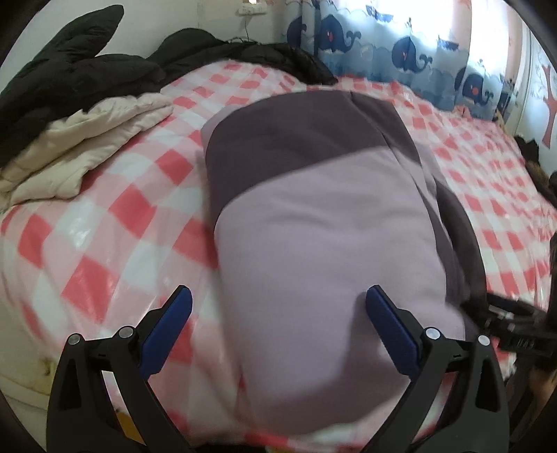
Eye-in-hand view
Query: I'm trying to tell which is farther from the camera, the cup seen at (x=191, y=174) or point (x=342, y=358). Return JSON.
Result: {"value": null}
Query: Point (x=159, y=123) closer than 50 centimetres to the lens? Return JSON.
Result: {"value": true}
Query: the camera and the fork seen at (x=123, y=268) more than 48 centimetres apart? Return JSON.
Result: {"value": null}
